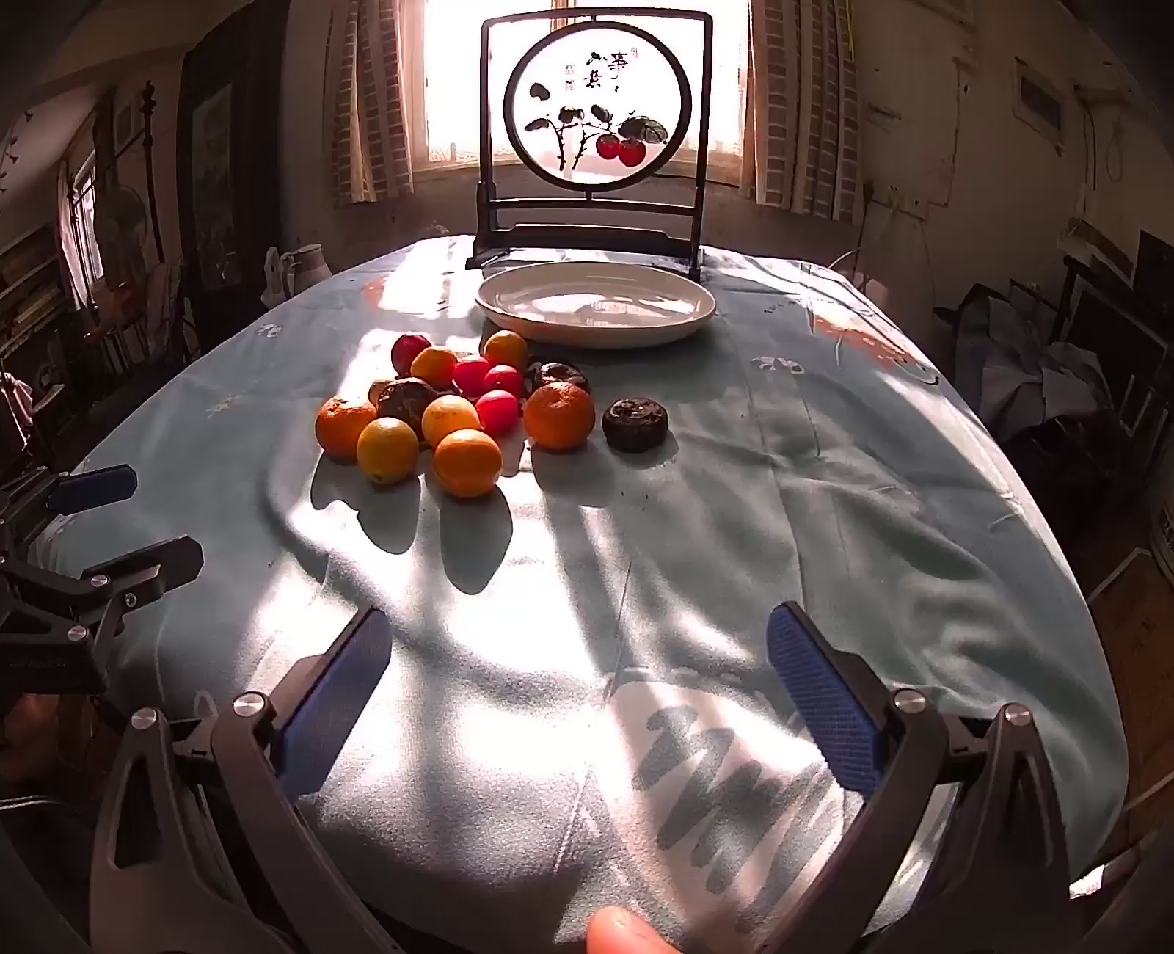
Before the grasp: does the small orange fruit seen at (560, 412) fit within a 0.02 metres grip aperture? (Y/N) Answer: N
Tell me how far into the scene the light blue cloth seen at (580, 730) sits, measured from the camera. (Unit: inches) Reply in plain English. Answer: Measured from the camera, the light blue cloth seen at (580, 730) is 5 inches away.
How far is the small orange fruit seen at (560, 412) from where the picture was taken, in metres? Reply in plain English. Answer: The estimated depth of the small orange fruit seen at (560, 412) from the camera is 0.27 metres.
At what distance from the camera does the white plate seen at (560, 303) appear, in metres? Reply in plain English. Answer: The white plate seen at (560, 303) lies at roughly 0.49 metres from the camera.
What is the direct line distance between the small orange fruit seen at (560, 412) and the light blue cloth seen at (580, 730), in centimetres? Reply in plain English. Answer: The distance of the small orange fruit seen at (560, 412) from the light blue cloth seen at (580, 730) is about 18 centimetres.
